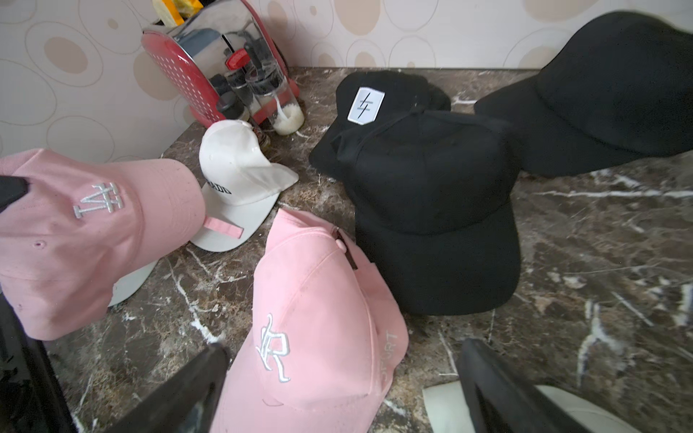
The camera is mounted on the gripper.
How far is the off-white cap @ <246, 182> displaced sideways from the gripper fingers (inches)?
Answer: It's 5.7 in left.
How far ahead, along the approach direction, is the white LA logo @ <268, 336> from the gripper fingers (inches)?
Answer: 2.9 in or so.
Determine if the white LA logo @ <268, 336> is positioned left of the end effector. (yes/no)
Answer: yes
How deep is the off-white cap @ <246, 182> relative to the fingertips, in the gripper's pointing direction (inches)?
Answer: I'd say 10.6 in.
